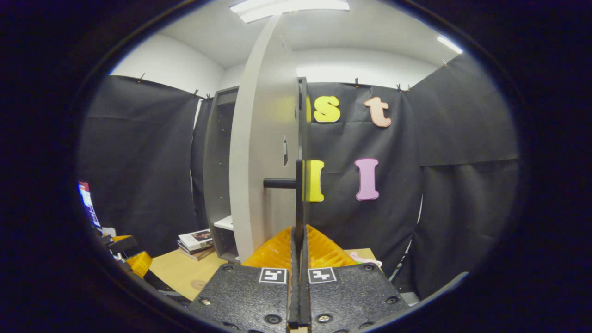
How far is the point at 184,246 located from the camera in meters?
0.493

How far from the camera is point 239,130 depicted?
0.115m

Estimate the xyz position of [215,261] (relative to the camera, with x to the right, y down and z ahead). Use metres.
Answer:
(-0.413, 0.525, 0.527)

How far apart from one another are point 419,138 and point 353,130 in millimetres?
472

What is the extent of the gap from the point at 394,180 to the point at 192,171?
4.606 feet

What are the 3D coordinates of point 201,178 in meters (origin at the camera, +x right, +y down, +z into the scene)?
(-0.693, 0.068, 0.913)

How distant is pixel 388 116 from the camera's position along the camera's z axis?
772 mm

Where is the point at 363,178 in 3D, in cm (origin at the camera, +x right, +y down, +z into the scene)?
(39.6, 5.9, 81.3)

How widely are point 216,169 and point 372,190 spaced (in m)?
0.824

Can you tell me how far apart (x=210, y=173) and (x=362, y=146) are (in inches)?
32.13

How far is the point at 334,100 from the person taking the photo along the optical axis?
0.872m

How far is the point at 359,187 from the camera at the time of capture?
2.701 ft

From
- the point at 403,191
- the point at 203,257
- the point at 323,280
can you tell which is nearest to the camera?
the point at 323,280

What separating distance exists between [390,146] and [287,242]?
2.924 ft

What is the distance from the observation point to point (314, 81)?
92.9cm

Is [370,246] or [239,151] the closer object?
[239,151]

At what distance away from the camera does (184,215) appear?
0.800 meters

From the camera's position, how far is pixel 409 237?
2.315 feet

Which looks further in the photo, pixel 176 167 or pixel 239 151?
pixel 176 167

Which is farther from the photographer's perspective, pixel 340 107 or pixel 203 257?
pixel 340 107

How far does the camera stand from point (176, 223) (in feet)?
2.319

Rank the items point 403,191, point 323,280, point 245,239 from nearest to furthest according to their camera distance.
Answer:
point 323,280
point 245,239
point 403,191

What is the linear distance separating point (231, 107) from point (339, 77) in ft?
2.848
